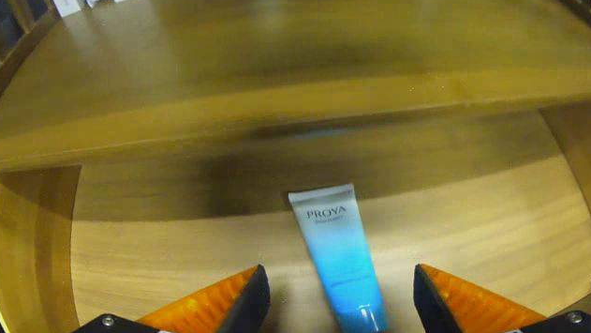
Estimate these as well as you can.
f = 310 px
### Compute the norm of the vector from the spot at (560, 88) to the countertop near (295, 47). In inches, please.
6 inches

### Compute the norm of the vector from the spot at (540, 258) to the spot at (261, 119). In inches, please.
9 inches

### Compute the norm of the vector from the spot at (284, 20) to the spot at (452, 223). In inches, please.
8 inches

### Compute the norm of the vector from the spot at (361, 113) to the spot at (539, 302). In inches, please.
9 inches

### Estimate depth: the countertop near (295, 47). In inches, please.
6 inches

